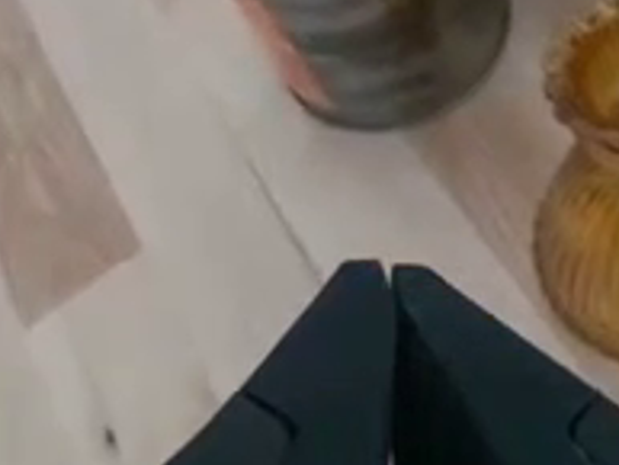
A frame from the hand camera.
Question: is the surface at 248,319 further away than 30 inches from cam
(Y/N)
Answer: N

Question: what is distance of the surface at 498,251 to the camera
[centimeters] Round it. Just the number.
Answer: 29

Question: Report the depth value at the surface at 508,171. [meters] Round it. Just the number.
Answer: 0.30

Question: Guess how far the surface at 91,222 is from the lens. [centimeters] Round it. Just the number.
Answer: 34

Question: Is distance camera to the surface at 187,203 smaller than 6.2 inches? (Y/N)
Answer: N

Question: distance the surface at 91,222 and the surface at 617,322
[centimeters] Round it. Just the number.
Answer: 17

